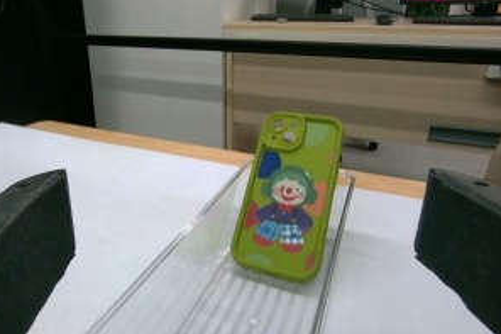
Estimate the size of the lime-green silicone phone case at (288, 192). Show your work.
Physical size ≈ 15.1 cm
Edge pixels: (272, 273), (304, 113)
Apparent size = √((304 − 272)² + (273 − 113)²) = 163 px
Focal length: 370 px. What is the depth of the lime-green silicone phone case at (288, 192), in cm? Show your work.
Distance from the camera = focal length × physical size ÷ apparent size = 370 × 15.1 ÷ 163 = 34.3 cm
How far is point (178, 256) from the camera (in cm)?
24.5
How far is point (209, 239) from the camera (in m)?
0.29
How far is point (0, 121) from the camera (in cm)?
154.6
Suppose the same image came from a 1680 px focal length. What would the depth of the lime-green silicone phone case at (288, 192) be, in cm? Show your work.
Distance from the camera = focal length × physical size ÷ apparent size = 1680 × 15.1 ÷ 163 = 155.6 cm
